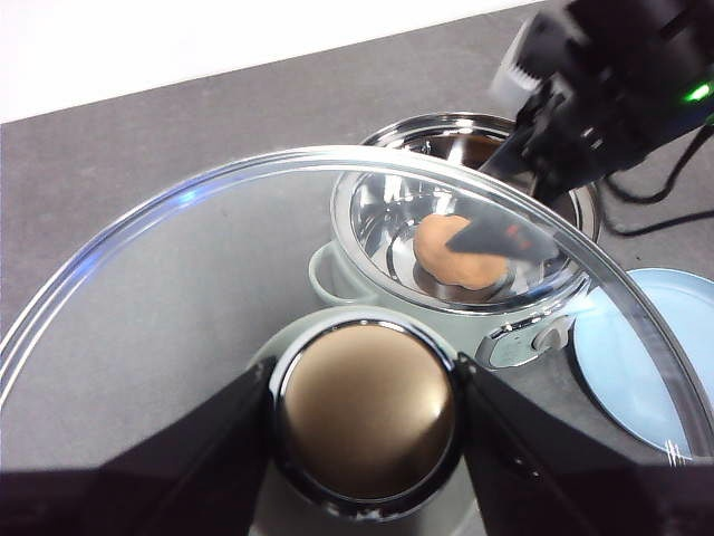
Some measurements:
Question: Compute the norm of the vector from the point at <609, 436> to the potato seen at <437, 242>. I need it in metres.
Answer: The distance is about 0.234 metres.

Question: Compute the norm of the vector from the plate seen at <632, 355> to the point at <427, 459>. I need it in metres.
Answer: The distance is about 0.467 metres.

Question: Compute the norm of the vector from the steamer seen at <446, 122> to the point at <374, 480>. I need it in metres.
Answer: The distance is about 0.473 metres.

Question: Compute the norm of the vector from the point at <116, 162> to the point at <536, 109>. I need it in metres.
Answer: The distance is about 0.600 metres.

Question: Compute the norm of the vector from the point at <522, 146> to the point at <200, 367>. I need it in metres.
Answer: The distance is about 0.375 metres.

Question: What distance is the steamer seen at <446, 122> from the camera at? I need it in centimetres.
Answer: Estimated at 52.6 centimetres.

